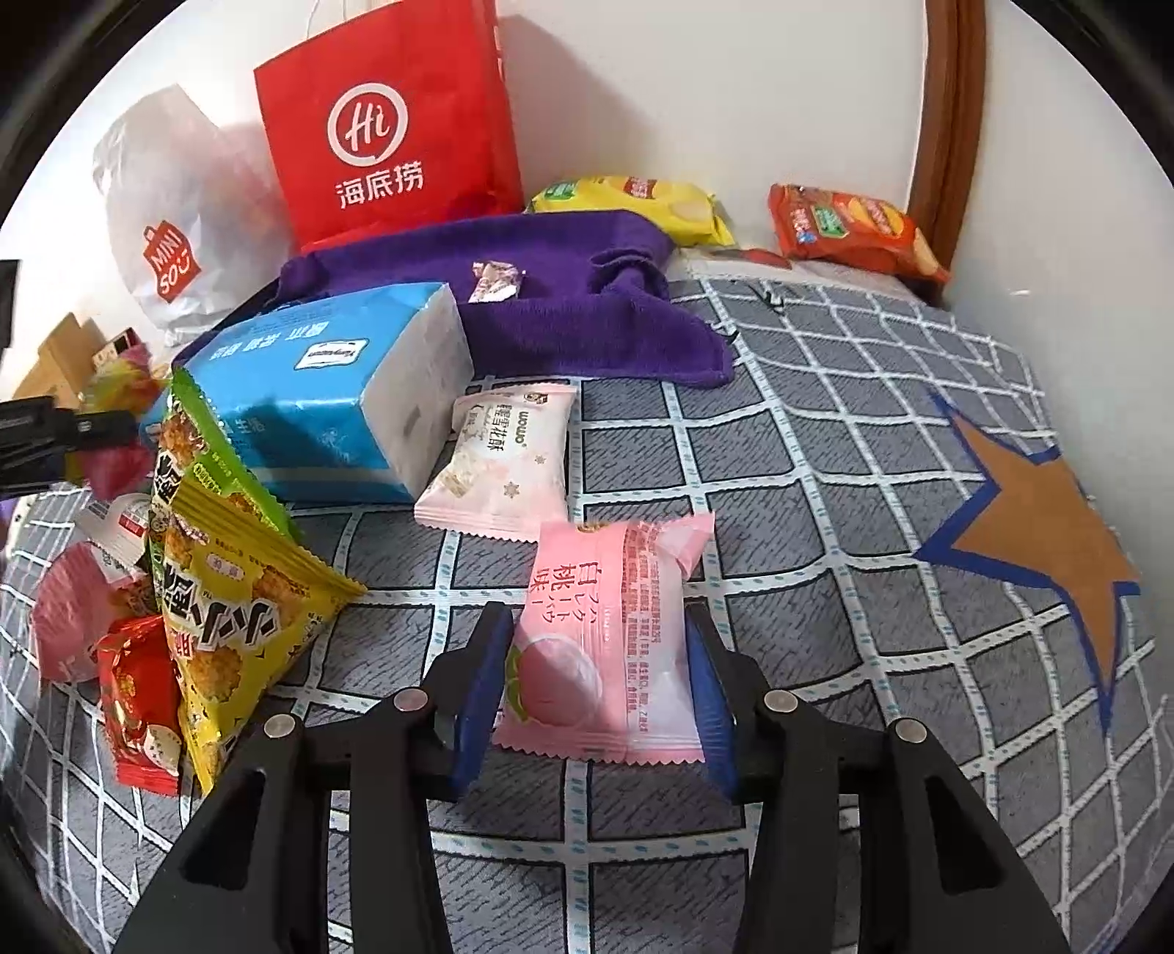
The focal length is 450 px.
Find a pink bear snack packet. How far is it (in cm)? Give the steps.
Position in the image: (596, 664)
Opposite edges: (514, 631), (684, 639)
Size in pixels = √((684 - 514)² + (639 - 631)²) = 170 px
Real size ≈ 4.1 cm
Depth = focal length · real size / size in pixels = 450 · 4.1 / 170 = 10.9 cm
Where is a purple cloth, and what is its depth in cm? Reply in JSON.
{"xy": [593, 312], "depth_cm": 18.5}
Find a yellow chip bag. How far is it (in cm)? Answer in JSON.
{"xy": [679, 207], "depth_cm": 33.5}
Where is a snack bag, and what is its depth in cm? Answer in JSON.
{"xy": [817, 223], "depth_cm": 32.9}
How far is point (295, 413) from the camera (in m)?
0.12
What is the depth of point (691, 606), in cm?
10.8
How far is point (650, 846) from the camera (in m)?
0.08
